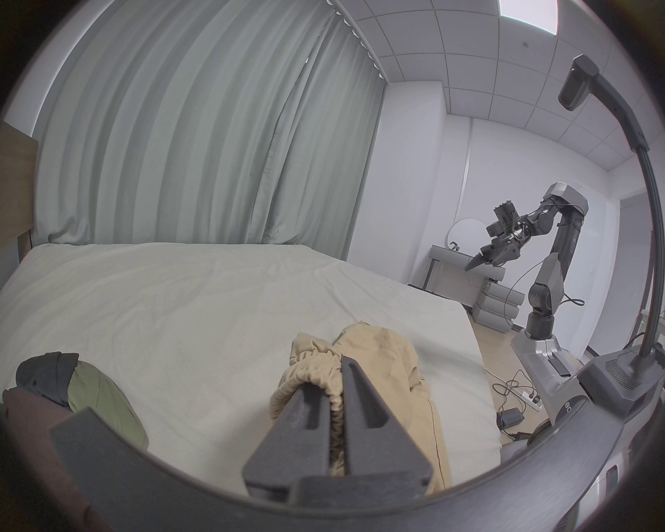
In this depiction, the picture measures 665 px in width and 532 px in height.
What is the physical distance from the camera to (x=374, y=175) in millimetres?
2046

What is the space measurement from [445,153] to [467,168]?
39.4 cm

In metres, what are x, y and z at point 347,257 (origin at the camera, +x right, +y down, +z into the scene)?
(0.202, -0.115, 2.317)

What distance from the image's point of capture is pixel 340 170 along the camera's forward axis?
174.2cm

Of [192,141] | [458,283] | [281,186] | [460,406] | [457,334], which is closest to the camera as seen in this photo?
[460,406]

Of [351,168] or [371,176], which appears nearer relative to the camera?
[351,168]

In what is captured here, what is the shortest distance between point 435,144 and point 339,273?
202.7 cm

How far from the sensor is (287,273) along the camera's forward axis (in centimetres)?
81.3

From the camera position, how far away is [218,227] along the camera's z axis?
104.4 centimetres

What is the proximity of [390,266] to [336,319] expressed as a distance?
5.676 ft

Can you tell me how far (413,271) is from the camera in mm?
2538

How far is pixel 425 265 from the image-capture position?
2.458 meters

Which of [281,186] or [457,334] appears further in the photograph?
[281,186]

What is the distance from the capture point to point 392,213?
2020mm

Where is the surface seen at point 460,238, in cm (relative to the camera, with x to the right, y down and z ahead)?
(178.4, -39.0, 216.9)

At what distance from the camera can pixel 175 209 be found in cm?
77.1

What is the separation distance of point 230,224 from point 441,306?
141.0 cm

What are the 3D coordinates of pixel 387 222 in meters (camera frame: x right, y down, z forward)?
(0.656, -0.522, 2.058)

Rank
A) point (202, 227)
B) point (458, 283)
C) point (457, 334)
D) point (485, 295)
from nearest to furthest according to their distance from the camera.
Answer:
point (457, 334) < point (202, 227) < point (485, 295) < point (458, 283)

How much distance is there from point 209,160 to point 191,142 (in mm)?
157

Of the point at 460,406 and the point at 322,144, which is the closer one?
the point at 460,406

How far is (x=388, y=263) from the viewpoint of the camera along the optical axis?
2105mm

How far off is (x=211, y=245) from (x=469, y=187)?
3.086 metres
